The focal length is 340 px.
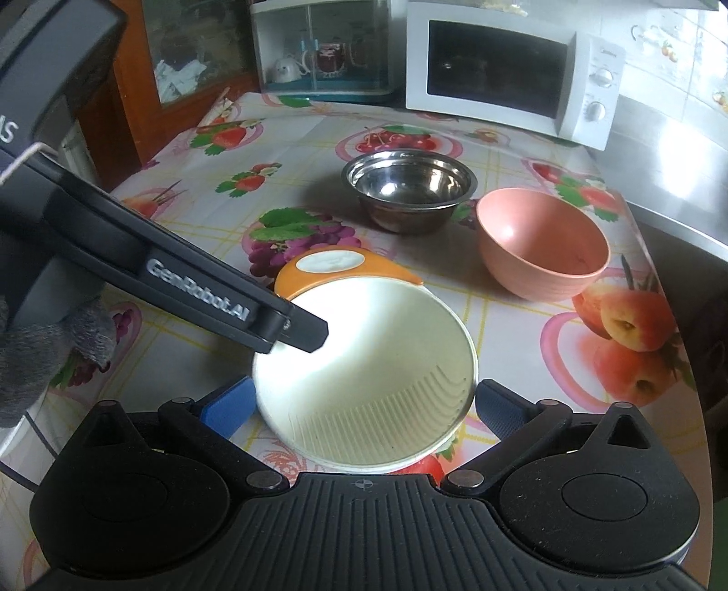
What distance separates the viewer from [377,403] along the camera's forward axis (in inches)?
5.87

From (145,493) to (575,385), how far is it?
0.248 metres

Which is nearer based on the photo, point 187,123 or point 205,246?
point 205,246

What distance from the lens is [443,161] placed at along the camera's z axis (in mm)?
337

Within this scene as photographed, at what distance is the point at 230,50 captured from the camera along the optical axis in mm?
688

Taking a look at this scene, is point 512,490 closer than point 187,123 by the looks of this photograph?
Yes

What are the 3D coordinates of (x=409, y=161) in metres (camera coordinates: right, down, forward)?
(0.046, -0.153, 0.346)

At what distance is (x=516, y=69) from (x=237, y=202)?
547 millimetres

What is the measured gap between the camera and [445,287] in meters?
0.273

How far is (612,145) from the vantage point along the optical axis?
0.593 meters

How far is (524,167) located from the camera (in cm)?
42.0

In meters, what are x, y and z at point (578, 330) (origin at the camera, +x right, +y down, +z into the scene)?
(0.172, 0.024, 0.237)

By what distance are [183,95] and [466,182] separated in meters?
0.717

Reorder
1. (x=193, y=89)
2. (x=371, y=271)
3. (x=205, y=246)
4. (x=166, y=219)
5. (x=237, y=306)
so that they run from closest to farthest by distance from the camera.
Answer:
(x=237, y=306) < (x=371, y=271) < (x=205, y=246) < (x=166, y=219) < (x=193, y=89)

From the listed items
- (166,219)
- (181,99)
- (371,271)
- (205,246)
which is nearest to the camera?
(371,271)

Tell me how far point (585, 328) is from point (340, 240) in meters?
0.233

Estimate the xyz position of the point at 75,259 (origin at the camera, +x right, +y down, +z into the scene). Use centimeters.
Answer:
(-7.7, -1.1, 6.6)

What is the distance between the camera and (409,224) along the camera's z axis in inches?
11.73

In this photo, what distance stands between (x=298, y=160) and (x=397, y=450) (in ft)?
1.385

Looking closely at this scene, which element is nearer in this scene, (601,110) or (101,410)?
(101,410)

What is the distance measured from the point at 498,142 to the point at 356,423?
0.565 meters

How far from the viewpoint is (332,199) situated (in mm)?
366

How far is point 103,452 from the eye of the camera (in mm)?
52
